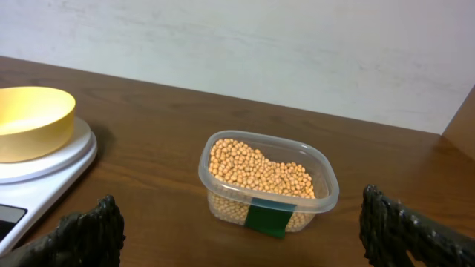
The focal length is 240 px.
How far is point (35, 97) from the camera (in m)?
0.32
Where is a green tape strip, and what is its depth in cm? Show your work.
Pixel: (266, 219)
Edge pixels: (249, 209), (288, 222)
Size in pixels = √((288 − 249)² + (222 − 209)²) = 41 px
Real size ≈ 4.6 cm
Depth = focal length × real size ÷ size in pixels = 240 × 4.6 ÷ 41 = 26.9 cm
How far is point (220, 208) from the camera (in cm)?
27.4
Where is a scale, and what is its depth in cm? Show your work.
Pixel: (37, 179)
Edge pixels: (14, 162), (55, 201)
Size in pixels = √((55 − 14)² + (201 − 162)²) = 57 px
Real size ≈ 6.0 cm
Depth = focal length × real size ÷ size in pixels = 240 × 6.0 ÷ 57 = 25.3 cm
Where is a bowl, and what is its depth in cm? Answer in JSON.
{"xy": [37, 107], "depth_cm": 32.1}
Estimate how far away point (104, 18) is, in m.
0.54
